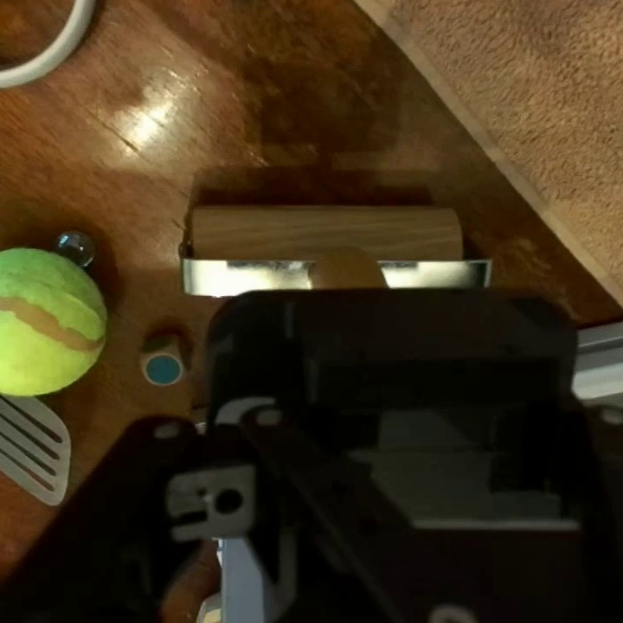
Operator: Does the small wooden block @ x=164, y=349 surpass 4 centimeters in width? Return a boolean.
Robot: False
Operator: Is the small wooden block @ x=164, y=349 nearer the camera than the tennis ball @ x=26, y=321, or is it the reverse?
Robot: The tennis ball.
